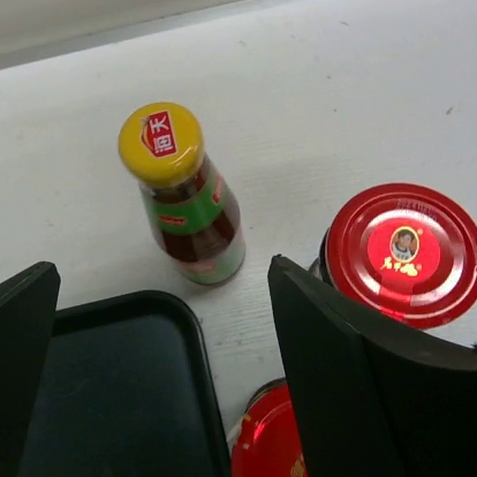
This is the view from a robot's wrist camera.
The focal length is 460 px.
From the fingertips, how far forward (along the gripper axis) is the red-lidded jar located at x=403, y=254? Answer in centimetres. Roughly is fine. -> 3 centimetres.
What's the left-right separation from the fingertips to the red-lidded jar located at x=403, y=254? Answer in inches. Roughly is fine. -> Right 4 inches.
